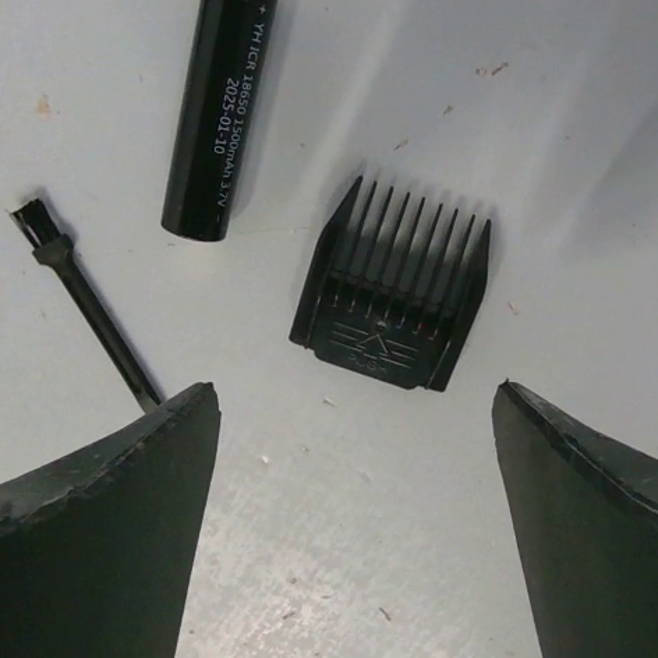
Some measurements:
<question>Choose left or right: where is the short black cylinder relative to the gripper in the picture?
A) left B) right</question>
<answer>A)</answer>
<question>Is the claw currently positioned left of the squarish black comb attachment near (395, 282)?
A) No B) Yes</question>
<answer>B)</answer>
